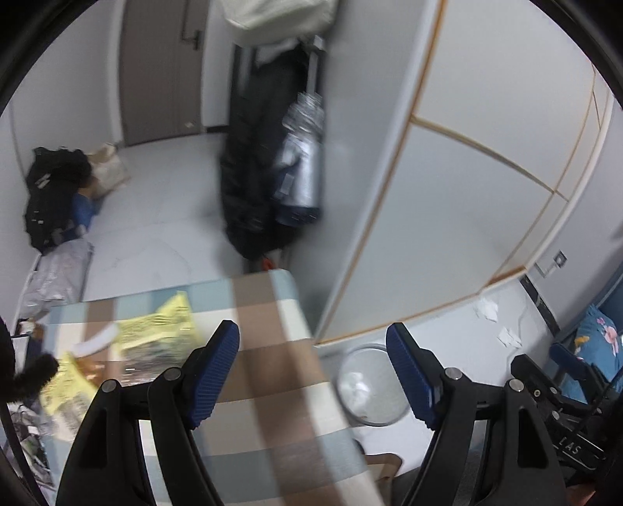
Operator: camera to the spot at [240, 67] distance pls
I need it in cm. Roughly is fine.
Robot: 59 centimeters.
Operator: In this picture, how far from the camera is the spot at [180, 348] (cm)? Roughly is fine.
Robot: 25 centimeters.
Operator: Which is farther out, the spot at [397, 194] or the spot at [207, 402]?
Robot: The spot at [397, 194].
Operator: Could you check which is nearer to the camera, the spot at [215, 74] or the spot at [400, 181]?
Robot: The spot at [400, 181].
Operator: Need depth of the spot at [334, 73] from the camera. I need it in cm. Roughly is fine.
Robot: 28 centimeters.
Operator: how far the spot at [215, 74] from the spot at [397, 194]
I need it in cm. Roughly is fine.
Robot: 227 centimeters.
